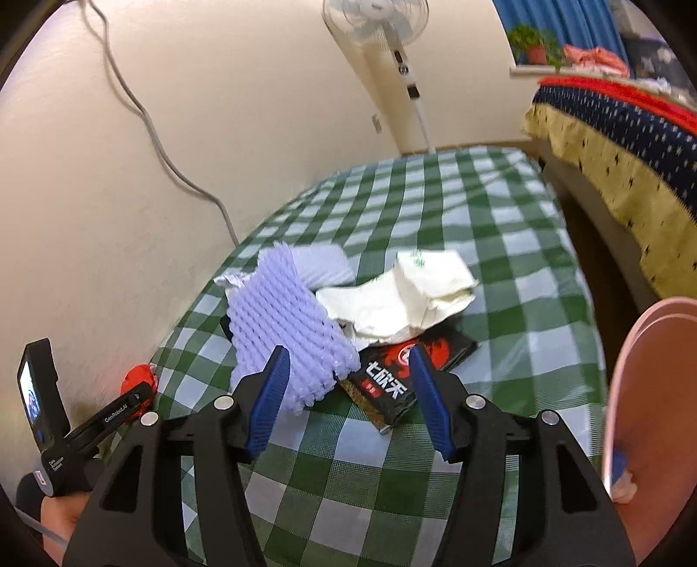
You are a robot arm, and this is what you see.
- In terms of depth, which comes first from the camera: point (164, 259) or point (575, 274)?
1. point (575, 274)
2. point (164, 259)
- 1. point (575, 274)
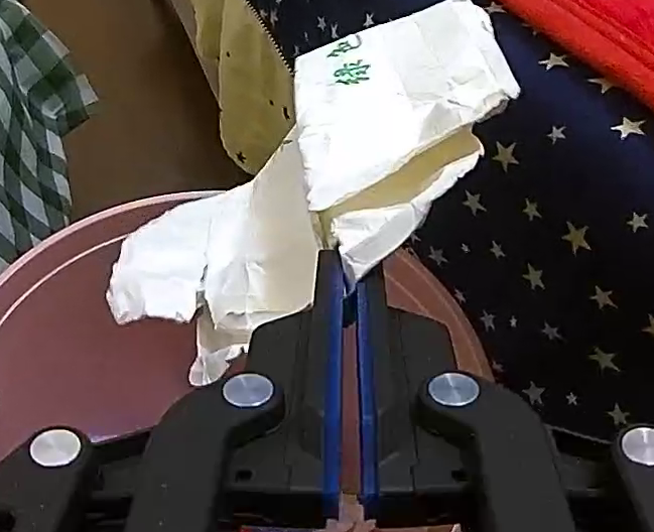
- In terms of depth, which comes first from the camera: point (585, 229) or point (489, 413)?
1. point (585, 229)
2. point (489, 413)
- 2. point (489, 413)
